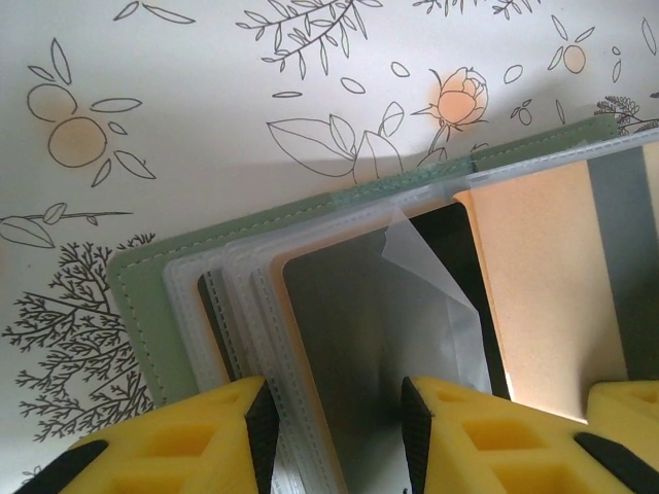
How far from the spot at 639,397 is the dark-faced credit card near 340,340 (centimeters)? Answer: Approx. 7.5 cm.
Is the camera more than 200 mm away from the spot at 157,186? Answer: No.
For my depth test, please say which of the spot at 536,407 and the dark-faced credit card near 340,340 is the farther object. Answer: The spot at 536,407.
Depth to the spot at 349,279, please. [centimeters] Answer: Approx. 8.8 cm.
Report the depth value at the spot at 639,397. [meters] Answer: Approx. 0.096 m.
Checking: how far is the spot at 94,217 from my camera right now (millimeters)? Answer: Approx. 96 mm.
